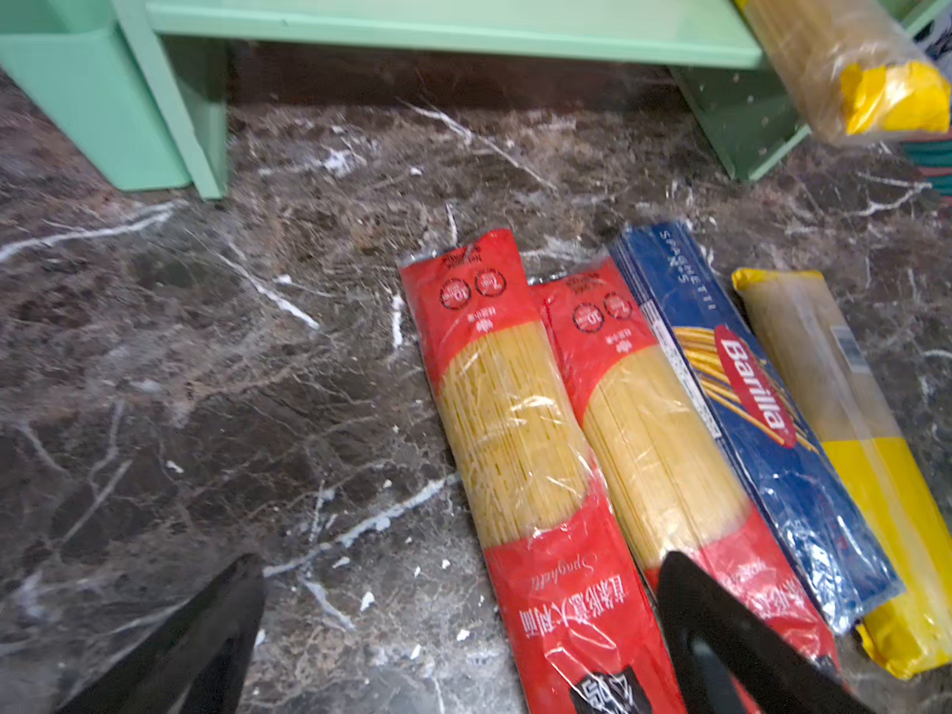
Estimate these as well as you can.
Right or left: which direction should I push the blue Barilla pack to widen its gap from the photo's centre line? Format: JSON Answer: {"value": "right"}
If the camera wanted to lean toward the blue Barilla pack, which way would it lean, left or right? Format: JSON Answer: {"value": "right"}
